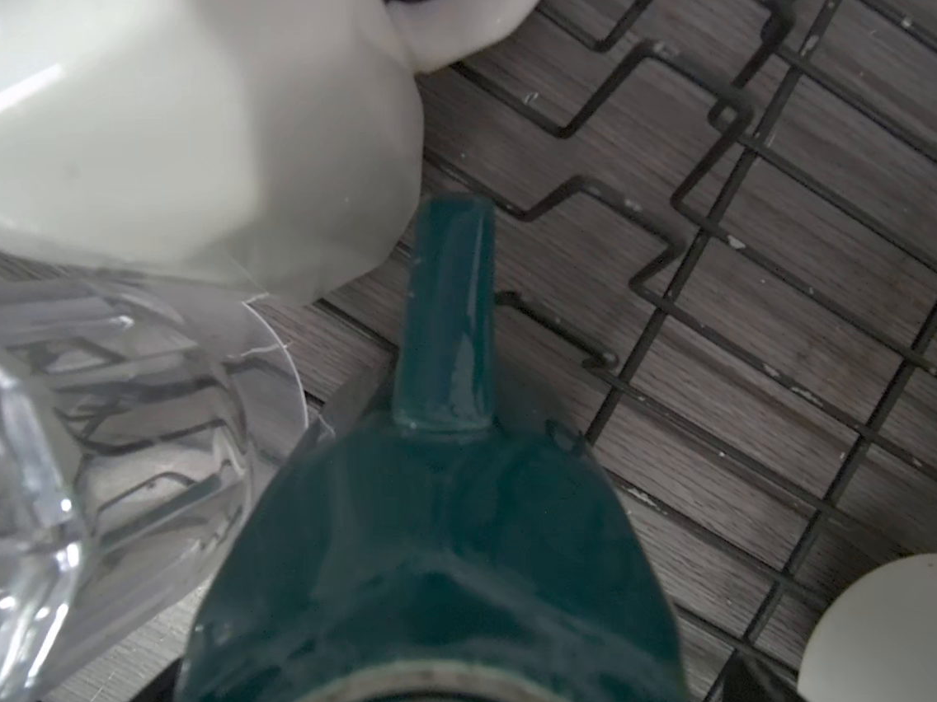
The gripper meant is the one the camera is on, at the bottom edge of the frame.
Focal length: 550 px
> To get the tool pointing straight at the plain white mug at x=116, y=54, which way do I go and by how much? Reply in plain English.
Just 3.2 cm to the left and 8.9 cm up.
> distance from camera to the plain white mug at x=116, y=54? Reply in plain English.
The plain white mug at x=116, y=54 sits about 4.8 cm away.
